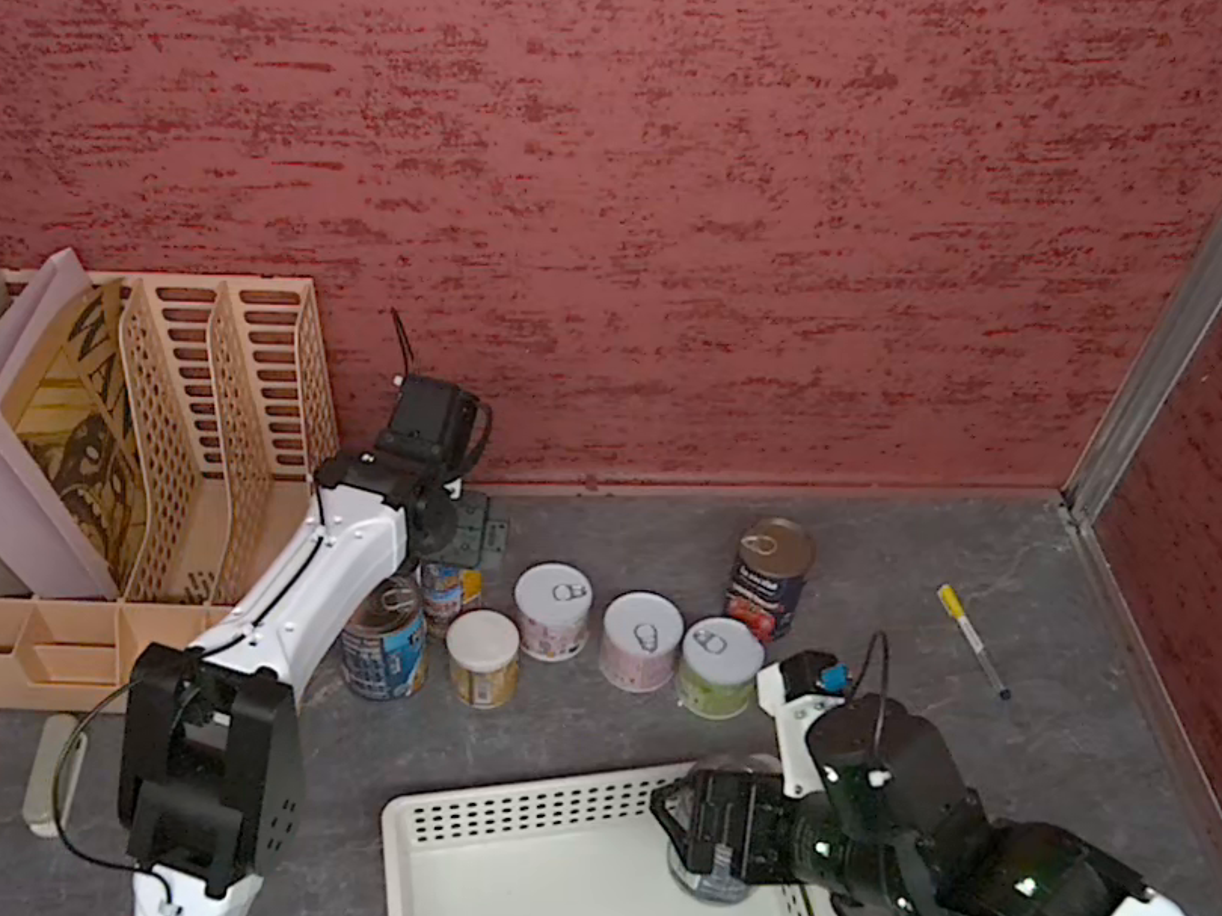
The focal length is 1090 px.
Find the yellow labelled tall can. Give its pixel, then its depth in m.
(454, 584), 1.041 m
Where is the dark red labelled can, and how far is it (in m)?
(776, 551), 1.039 m
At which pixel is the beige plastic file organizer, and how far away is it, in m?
(240, 376), 1.101 m
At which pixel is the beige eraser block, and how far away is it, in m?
(46, 785), 0.941 m
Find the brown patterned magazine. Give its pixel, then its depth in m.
(70, 406), 0.984 m
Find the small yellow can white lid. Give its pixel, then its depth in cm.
(483, 645), 101.3 cm
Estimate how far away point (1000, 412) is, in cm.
119.1
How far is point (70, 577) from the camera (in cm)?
99.3
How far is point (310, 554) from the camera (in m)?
0.690
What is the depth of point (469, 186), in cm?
97.8
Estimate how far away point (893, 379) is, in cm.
115.1
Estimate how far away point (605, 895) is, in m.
0.926
